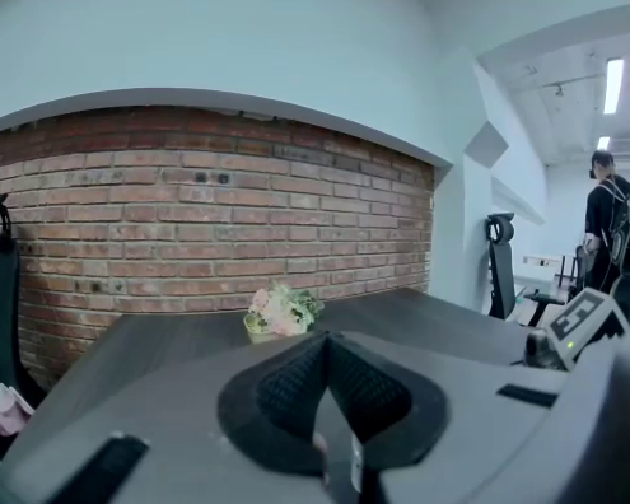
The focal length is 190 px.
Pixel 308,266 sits 72 centimeters from the camera.
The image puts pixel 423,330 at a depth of 51 centimeters.
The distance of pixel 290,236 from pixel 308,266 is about 13 centimeters.
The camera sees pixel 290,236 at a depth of 68 centimeters.
